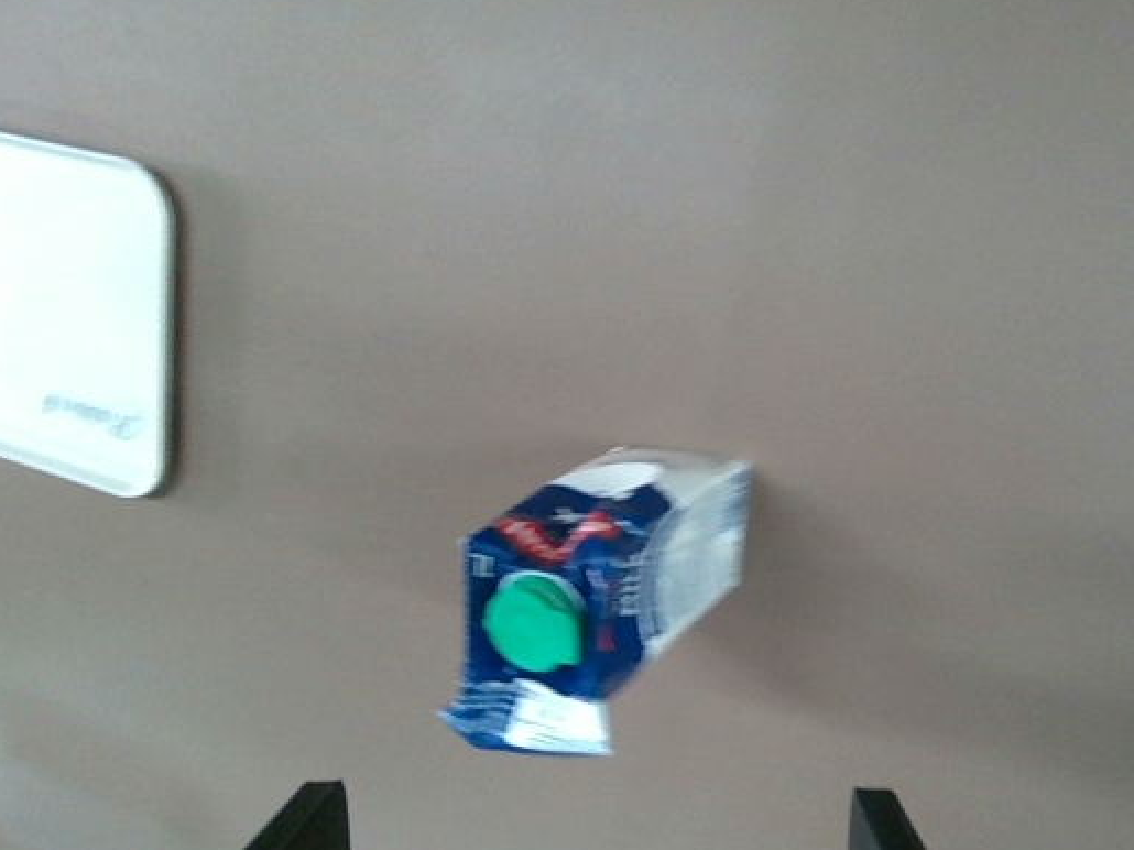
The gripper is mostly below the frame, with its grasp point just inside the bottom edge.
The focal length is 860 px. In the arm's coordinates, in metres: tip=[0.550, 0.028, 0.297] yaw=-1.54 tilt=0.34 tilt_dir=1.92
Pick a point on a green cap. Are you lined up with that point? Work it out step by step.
Green cap: at (529, 617)
Spot straight below the gripper: (822, 490)
Error right in the picture ≈ -0.069 m
Error up in the picture ≈ -0.006 m
Picture right, in the arm's axes = (cos(yaw), sin(yaw)) = (cos(-1.54), sin(-1.54)) = (0.031, -1.000)
Picture up, in the arm's axes = (-sin(yaw), cos(yaw)) = (1.000, 0.031)
Move = error right · picture right + error up · picture up = -0.069 · (0.031, -1.000) + (-0.006) · (1.000, 0.031) = (-0.008, 0.069) m
Target = tip + move = (0.550, 0.028) + (-0.008, 0.069) = (0.542, 0.097) m
Length of the move = √((-0.008)² + 0.069²) = 0.069 m
Lined up (within 0.02 m)? 0.069 ≥ 0.02, so no
